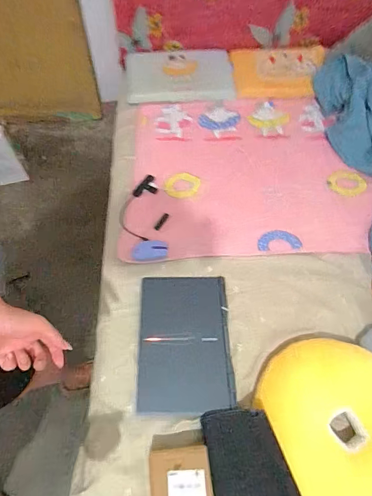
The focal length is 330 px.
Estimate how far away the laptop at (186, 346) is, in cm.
92.3
